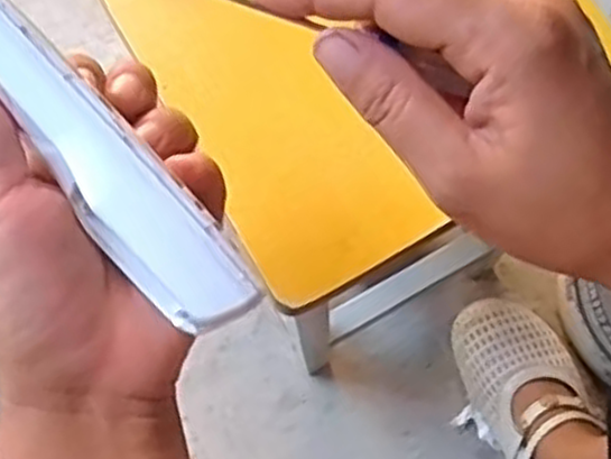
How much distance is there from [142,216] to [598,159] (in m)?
0.140

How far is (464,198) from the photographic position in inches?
9.85

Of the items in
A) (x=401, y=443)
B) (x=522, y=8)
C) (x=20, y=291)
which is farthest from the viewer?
(x=401, y=443)

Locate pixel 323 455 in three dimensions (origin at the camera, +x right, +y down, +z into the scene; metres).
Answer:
(0.018, 0.216, 0.813)

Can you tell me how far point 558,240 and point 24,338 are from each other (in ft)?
0.552

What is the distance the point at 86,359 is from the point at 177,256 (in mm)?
46

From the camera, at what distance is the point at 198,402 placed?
823 millimetres

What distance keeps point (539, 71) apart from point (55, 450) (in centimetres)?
19.1

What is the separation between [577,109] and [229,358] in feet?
2.103

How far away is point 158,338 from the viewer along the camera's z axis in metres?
0.293

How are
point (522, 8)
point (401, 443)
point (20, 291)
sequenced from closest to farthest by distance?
1. point (522, 8)
2. point (20, 291)
3. point (401, 443)

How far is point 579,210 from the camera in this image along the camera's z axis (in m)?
0.244

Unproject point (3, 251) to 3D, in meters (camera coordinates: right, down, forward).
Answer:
(-0.093, 0.007, 0.269)

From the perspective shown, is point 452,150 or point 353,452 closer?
point 452,150

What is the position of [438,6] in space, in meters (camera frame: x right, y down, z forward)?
(0.038, -0.064, 0.239)

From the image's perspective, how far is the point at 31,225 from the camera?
0.277 m

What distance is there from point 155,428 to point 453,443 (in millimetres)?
573

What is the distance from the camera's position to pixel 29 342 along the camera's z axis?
272 millimetres

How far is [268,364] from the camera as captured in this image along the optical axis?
83.8 centimetres

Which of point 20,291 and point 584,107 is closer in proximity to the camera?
point 584,107

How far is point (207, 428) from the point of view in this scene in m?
0.817

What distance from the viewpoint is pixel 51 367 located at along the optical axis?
0.274 meters
